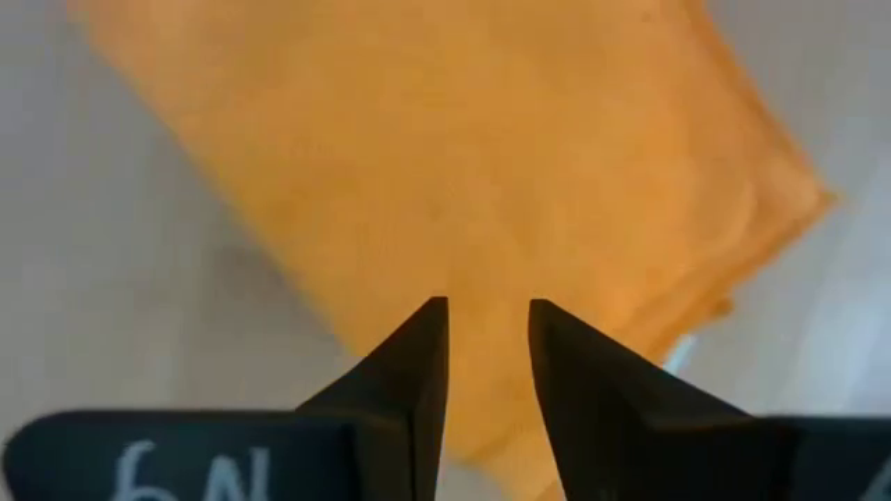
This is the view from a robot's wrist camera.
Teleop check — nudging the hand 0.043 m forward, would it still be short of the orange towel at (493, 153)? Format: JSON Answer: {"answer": true}
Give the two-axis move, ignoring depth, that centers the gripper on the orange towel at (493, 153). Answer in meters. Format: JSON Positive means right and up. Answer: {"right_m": 0.01, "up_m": 0.03}
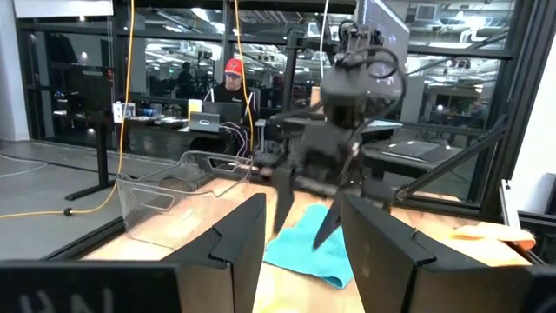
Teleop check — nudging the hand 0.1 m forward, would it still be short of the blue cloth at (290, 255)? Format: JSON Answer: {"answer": true}
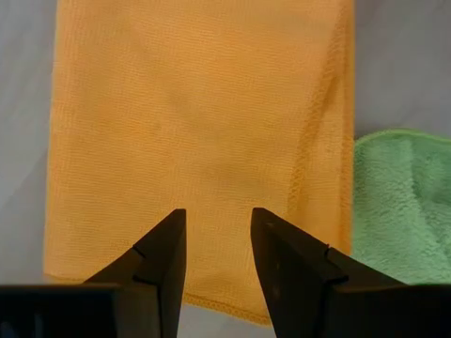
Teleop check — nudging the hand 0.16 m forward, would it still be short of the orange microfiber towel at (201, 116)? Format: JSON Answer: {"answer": false}
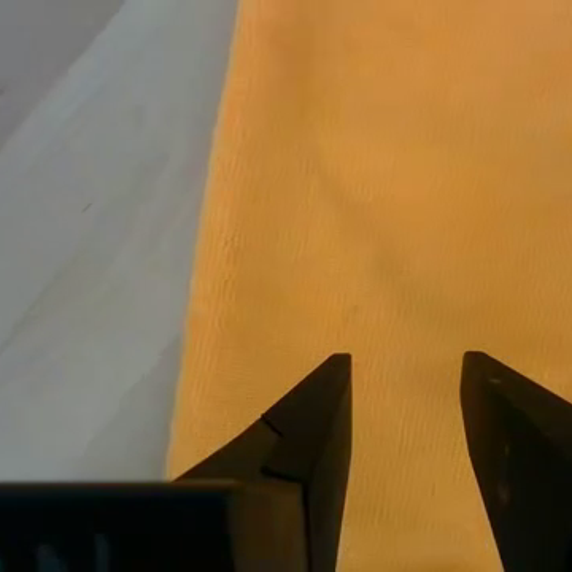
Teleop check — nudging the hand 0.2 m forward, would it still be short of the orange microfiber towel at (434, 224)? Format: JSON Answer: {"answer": false}
